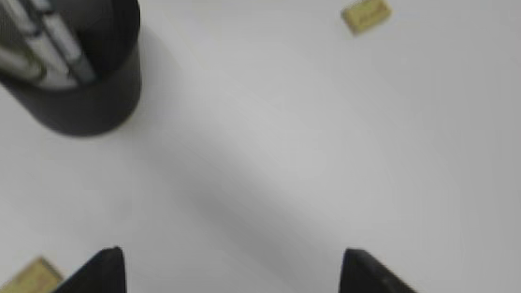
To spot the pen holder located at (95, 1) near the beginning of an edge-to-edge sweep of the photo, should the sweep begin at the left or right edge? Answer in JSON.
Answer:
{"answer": "left"}
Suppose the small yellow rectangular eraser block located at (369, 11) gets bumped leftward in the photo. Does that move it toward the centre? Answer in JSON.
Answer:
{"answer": "yes"}
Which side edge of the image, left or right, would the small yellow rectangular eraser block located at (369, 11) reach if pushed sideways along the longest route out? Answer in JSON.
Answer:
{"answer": "left"}
